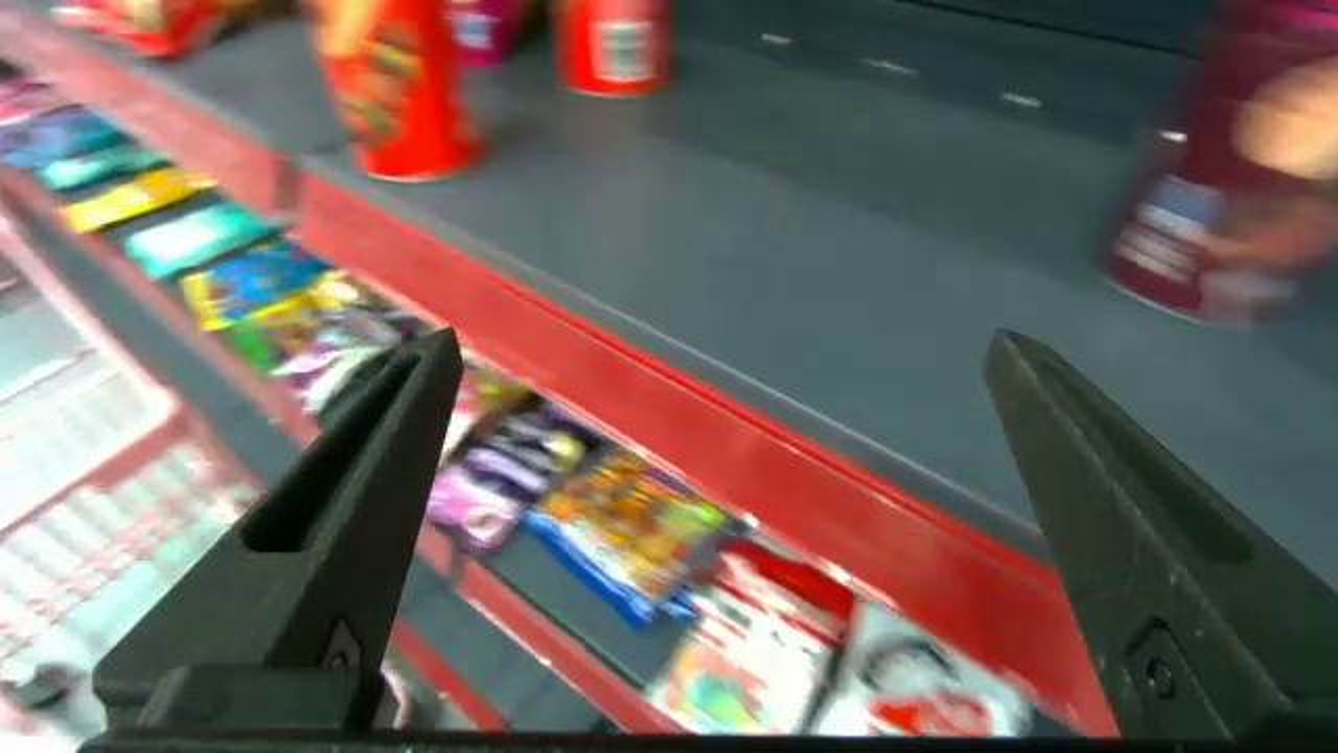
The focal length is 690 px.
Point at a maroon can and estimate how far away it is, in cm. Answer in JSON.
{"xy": [1228, 231], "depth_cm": 25.6}
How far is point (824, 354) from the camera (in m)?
0.265
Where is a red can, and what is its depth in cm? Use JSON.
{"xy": [383, 40], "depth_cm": 30.2}
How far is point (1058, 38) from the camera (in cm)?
38.1
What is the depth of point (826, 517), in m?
0.229
